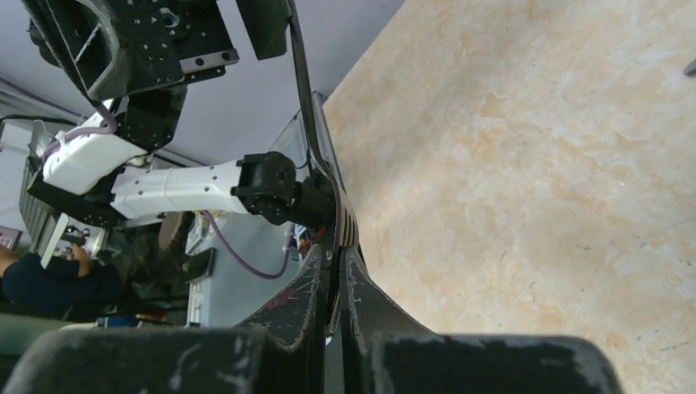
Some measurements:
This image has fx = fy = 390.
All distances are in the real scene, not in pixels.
The spot at pixel (276, 46) and the spot at pixel (416, 170) are 0.279 metres apart.
From where the picture was taken, the spot at pixel (474, 184) is about 0.419 metres away.
Of the spot at pixel (416, 170) and the spot at pixel (276, 46), the shallower in depth is the spot at pixel (276, 46).
